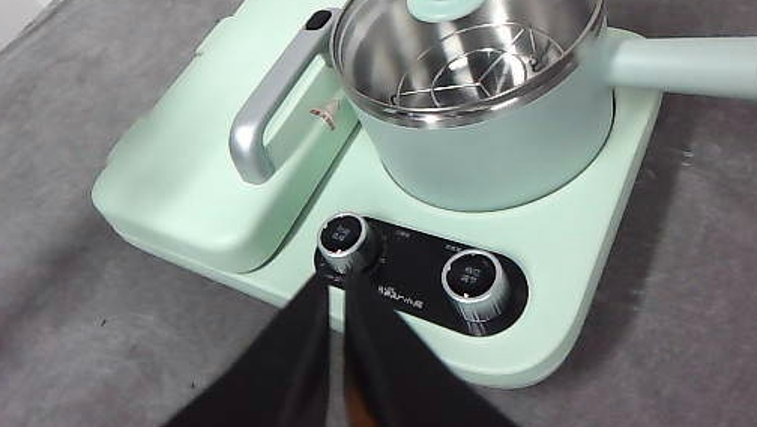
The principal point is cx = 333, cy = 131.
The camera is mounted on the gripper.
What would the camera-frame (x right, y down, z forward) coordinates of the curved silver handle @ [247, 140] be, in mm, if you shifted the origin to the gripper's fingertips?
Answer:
[-56, -24, 306]
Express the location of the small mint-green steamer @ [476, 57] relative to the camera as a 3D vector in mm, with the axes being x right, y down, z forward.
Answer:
[86, -44, 407]
